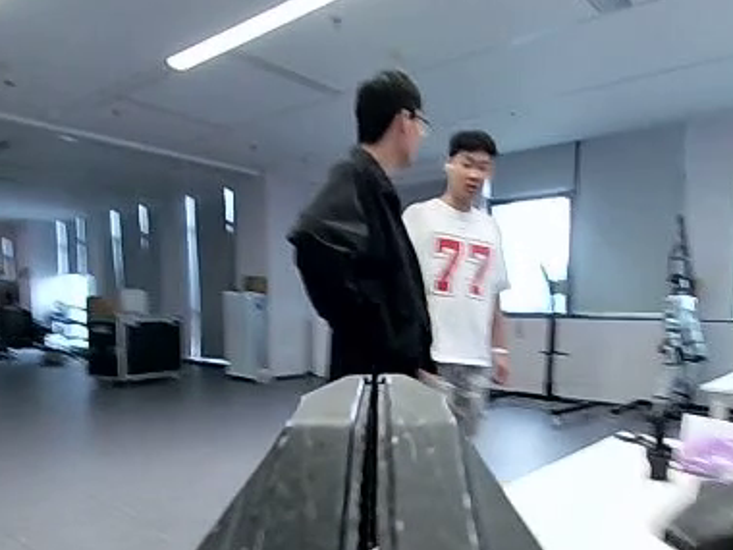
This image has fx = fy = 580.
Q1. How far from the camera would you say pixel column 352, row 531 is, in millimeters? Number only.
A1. 59

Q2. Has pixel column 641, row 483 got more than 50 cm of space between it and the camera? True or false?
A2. true

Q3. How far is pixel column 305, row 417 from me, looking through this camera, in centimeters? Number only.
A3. 7.6

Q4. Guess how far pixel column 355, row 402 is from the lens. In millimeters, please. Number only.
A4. 79

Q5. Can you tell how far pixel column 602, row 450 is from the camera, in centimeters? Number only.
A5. 120.5

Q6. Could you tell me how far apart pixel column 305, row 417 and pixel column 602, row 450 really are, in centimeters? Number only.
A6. 129.3

